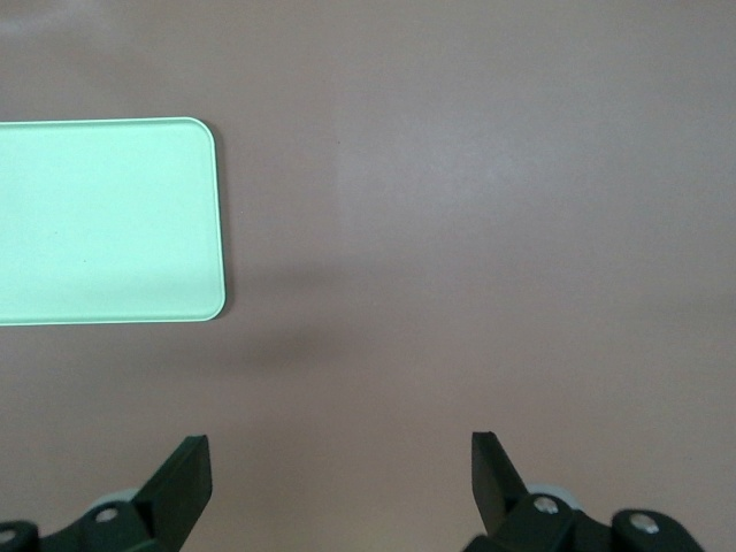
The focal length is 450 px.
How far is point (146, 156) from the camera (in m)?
0.575
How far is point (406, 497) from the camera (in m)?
0.647
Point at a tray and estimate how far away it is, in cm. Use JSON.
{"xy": [110, 209], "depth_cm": 58.5}
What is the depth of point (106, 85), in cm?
56.5
